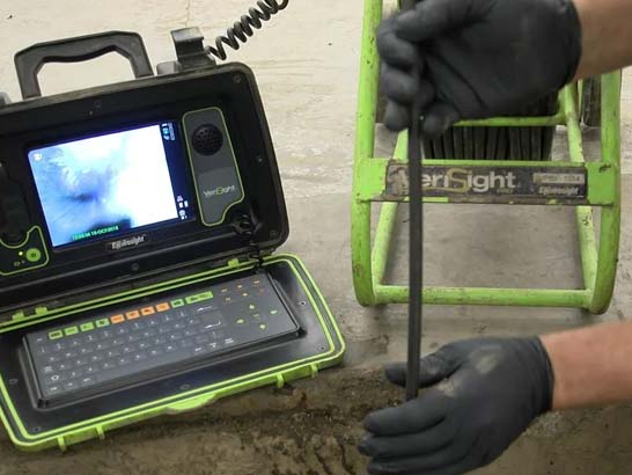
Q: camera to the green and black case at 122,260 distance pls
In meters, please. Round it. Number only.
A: 1.5
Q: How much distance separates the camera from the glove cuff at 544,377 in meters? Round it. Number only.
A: 1.3
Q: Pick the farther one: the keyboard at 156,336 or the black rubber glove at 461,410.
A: keyboard
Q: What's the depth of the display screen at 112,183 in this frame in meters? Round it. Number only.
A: 1.5
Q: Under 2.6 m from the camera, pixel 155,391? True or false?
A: true
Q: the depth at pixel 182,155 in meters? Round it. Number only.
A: 1.5
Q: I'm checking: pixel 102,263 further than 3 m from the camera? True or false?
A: false
